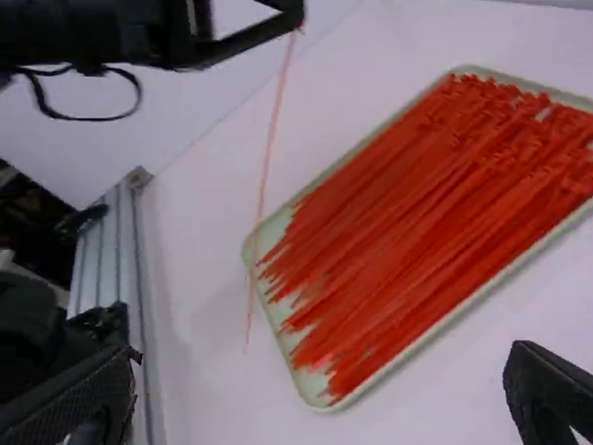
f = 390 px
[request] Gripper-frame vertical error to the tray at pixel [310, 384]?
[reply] down 7.9 inches
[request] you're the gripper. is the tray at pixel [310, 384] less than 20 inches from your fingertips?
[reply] yes
